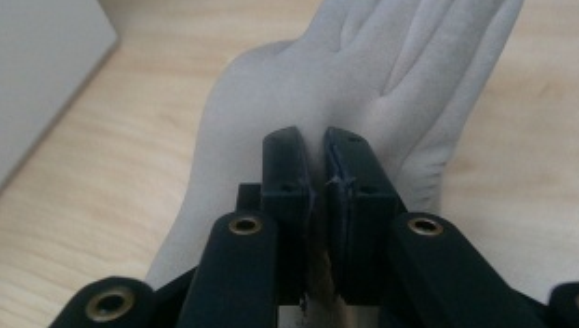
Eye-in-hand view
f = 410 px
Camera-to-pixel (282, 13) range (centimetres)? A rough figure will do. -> 31
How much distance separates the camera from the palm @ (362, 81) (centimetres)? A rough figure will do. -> 12
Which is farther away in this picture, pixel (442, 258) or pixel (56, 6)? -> pixel (56, 6)
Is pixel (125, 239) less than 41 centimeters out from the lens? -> Yep
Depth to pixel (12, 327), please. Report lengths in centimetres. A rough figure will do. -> 19
